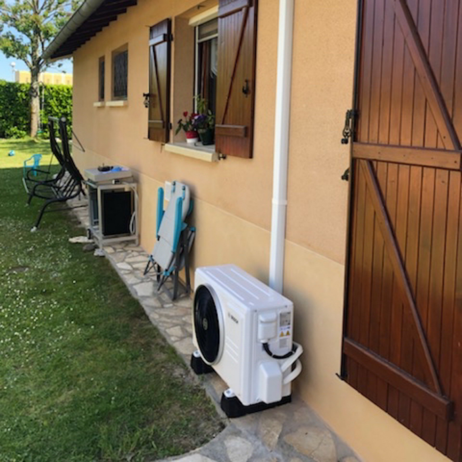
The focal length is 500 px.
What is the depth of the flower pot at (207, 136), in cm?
518.4
